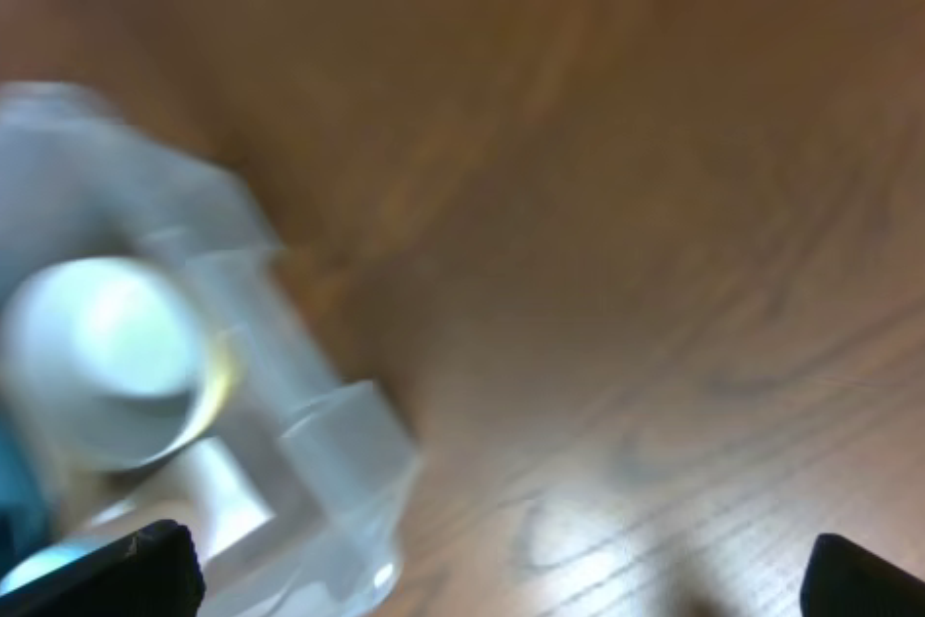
how far from the container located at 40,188 are the gripper tips right now
In meters, please. A rough figure will do. Return JSON. Answer: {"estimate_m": 0.33}
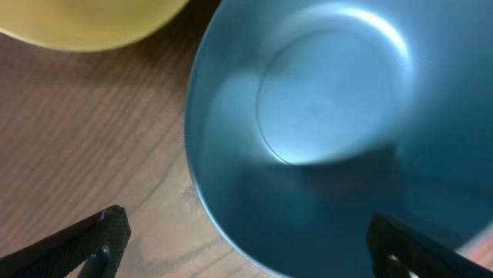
how far from the bowl located at 340,116 are the gripper tips right now
In meters, please. A rough figure will do. Return JSON. Answer: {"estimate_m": 0.11}
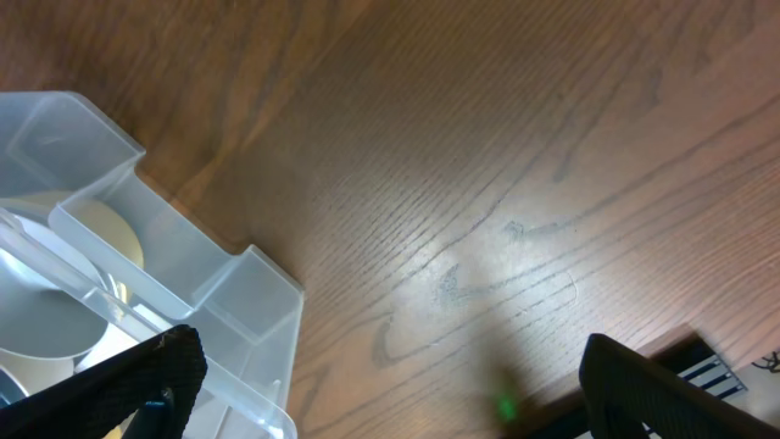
how far from the container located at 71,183 are the gripper tips right now
In meters, please. A rough figure will do. Return JSON. Answer: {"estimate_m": 0.32}
